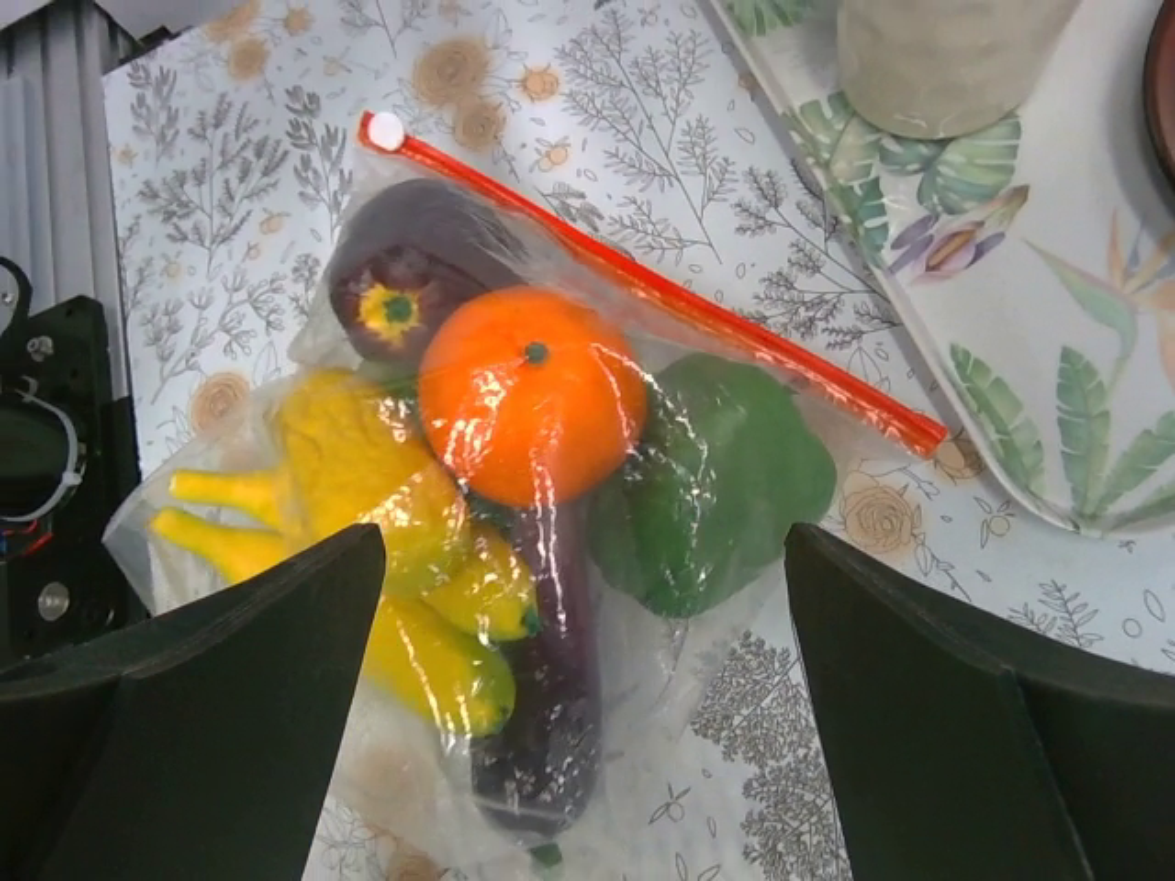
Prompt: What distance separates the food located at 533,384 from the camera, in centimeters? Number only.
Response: 21.6

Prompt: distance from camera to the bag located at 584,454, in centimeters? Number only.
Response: 22.5

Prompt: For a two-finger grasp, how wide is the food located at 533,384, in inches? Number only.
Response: 2.8

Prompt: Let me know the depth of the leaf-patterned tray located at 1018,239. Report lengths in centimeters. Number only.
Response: 29.2

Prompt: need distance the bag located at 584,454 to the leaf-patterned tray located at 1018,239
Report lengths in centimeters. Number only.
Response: 20.8

